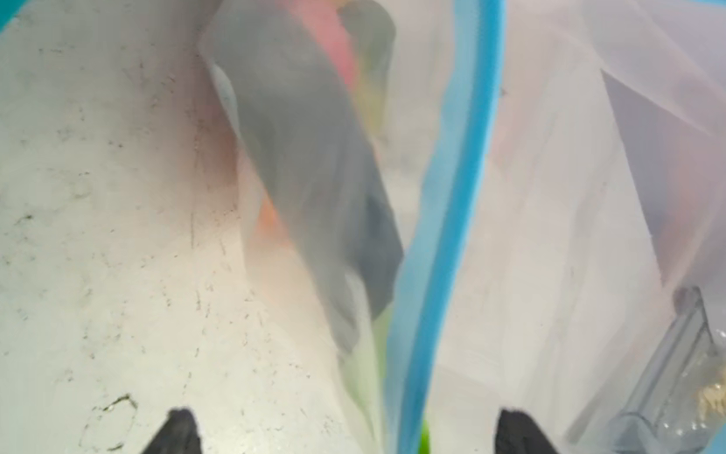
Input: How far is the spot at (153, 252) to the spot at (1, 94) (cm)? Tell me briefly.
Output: distance from the spot at (153, 252) to the spot at (1, 94) is roughly 9.1 cm
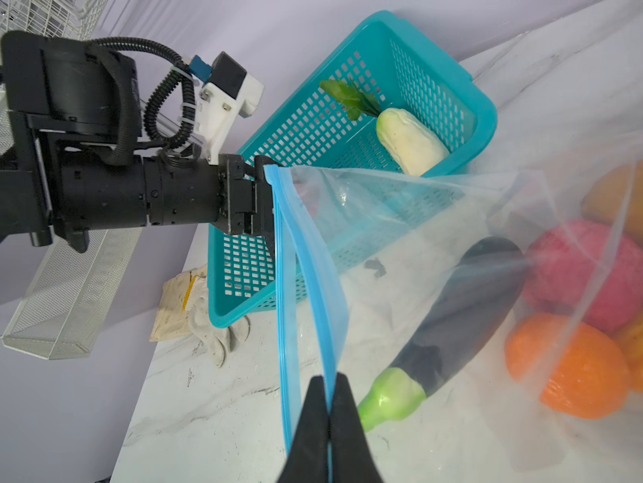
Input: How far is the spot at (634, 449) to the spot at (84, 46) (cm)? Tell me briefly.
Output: distance from the spot at (634, 449) to the spot at (84, 46) is roughly 41.9 cm
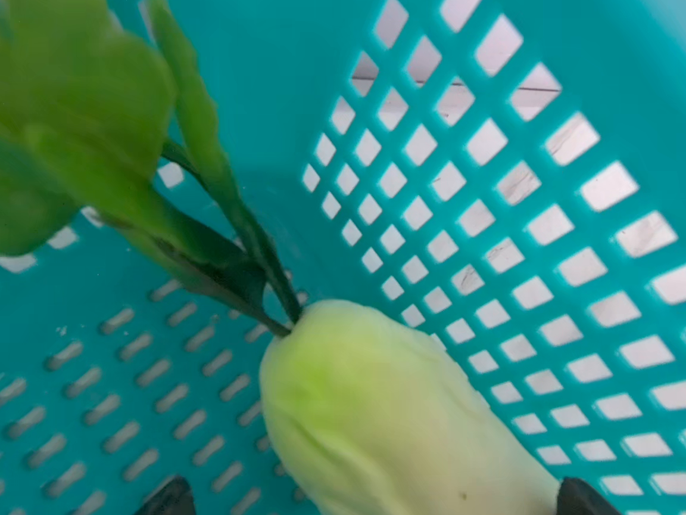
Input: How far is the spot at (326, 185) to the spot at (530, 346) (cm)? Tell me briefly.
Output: distance from the spot at (326, 185) to the spot at (530, 346) is roughly 7.3 cm
